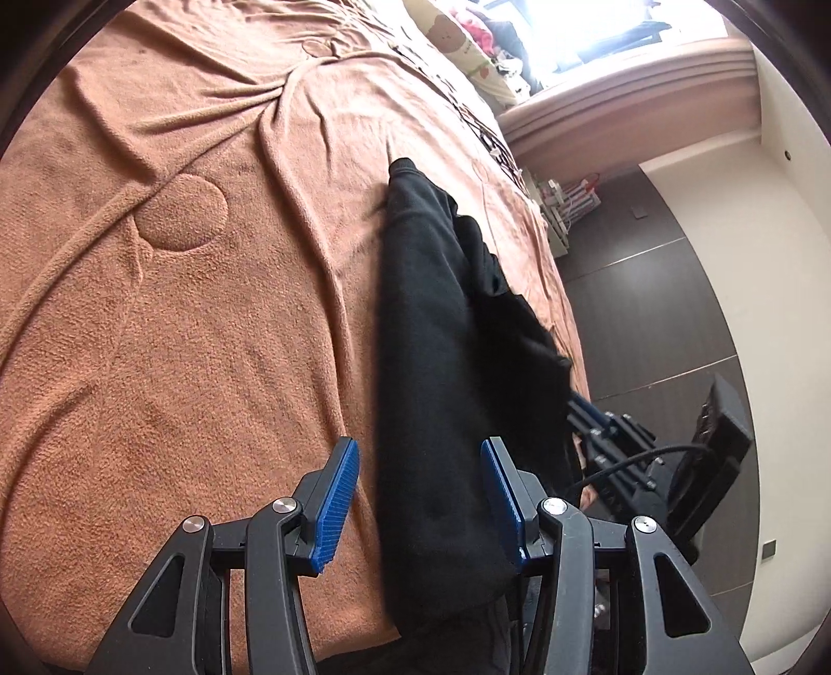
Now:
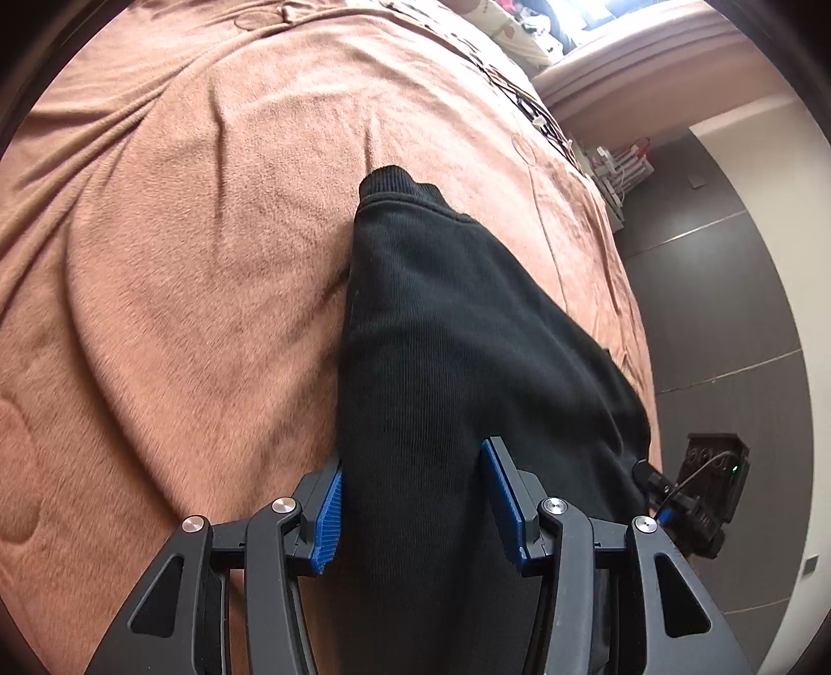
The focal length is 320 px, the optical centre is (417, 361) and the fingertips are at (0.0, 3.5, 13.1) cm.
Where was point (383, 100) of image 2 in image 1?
[393, 125]
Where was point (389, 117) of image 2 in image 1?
[397, 136]
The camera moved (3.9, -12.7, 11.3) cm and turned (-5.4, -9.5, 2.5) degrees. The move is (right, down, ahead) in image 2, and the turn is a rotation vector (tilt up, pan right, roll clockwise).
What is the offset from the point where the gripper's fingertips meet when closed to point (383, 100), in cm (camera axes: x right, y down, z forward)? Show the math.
Match in image 1: (393, 125)
Lens distortion: significant, but it mostly cancels in the depth
With the camera's turn undone = (393, 125) rotated by (5.4, 9.5, -2.5) degrees = (435, 75)
Disparity in x = 435 - 383 = 52 px
Pixels from centre = 435 - 417 = 18 px
Depth = (focal length * move right - pixels from centre * move ahead) / disparity = (320 * 3.9 - 18 * 11.3) / 52 = (1248 - 203.4) / 52 = 1044.6 / 52 = 20.1 cm
Right of the camera ≈ -2.8 cm
Down from the camera ≈ -21.8 cm
From the fingertips = (right, down, depth) - fingertips = (-2.8, -21.8, 20.1) - (0.0, 3.5, 13.1) = (-2.8, -25.3, 7.0) cm
Is that point where the fingertips would close? no
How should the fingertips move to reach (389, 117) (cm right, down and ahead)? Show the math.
Match in image 1: (397, 136)
Lens distortion: significant, but it mostly cancels in the depth
With the camera's turn undone = (397, 136) rotated by (5.4, 9.5, -2.5) degrees = (439, 87)
Disparity in x = 439 - 389 = 50 px
Pixels from centre = 439 - 417 = 22 px
Depth = (focal length * move right - pixels from centre * move ahead) / disparity = (320 * 3.9 - 22 * 11.3) / 50 = (1248 - 248.6) / 50 = 999.4 / 50 = 20.0 cm
Right of the camera ≈ -2.2 cm
Down from the camera ≈ -19.4 cm
From the fingertips = (right, down, depth) - fingertips = (-2.2, -19.4, 20.0) - (0.0, 3.5, 13.1) = (-2.2, -22.9, 6.9) cm
Is that point where the fingertips would close? no
